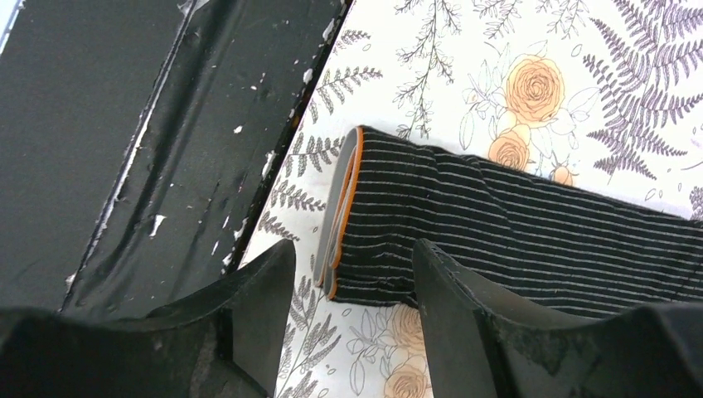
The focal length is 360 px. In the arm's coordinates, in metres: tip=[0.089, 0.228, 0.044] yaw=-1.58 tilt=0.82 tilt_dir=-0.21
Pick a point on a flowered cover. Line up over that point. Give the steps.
Flowered cover: at (550, 86)
Going straight down, the gripper lands at: (350, 244)
Gap right in the image ≈ 0.125 m
Gap up in the image ≈ 0.080 m
Image right, in the arm's axes = (cos(yaw), sin(yaw)) = (cos(-1.58), sin(-1.58)) = (-0.009, -1.000)
Image up, in the arm's axes = (-sin(yaw), cos(yaw)) = (1.000, -0.009)
Move = gap right × image right + gap up × image up = 0.125 × (-0.009, -1.000) + 0.080 × (1.000, -0.009) = (0.079, -0.126) m
New position = tip + move = (0.089, 0.228) + (0.079, -0.126) = (0.168, 0.102) m
Length of the move = √(0.079² + (-0.126)²) = 0.149 m
Lined up to begin with (within 0.02 m)? 0.149 ≥ 0.02, so no
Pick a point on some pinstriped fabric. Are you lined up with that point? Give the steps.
Pinstriped fabric: at (592, 254)
Going straight down, the gripper lands at: (350, 244)
Gap right in the image ≈ 0.145 m
Gap up in the image ≈ -0.018 m
Image right, in the arm's axes = (cos(yaw), sin(yaw)) = (cos(-1.58), sin(-1.58)) = (-0.009, -1.000)
Image up, in the arm's axes = (-sin(yaw), cos(yaw)) = (1.000, -0.009)
Move = gap right × image right + gap up × image up = 0.145 × (-0.009, -1.000) + (-0.018) × (1.000, -0.009) = (-0.019, -0.145) m
New position = tip + move = (0.089, 0.228) + (-0.019, -0.145) = (0.070, 0.083) m
Length of the move = √((-0.019)² + (-0.145)²) = 0.146 m
Lined up (within 0.02 m)? 0.146 ≥ 0.02, so no
